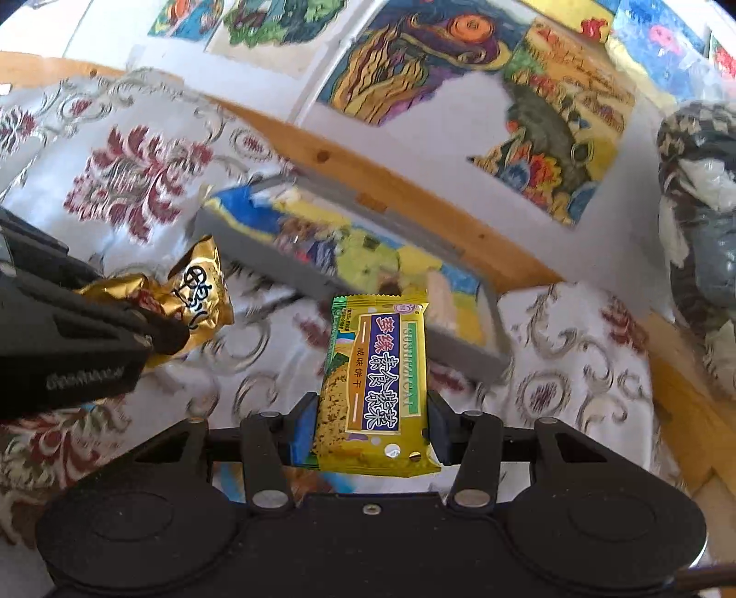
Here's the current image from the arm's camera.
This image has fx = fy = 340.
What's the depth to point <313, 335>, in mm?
296 mm
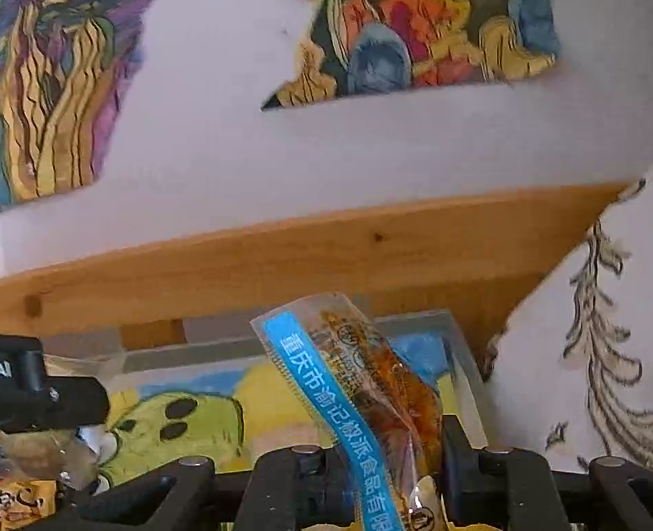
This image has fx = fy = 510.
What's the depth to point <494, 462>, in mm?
93 mm
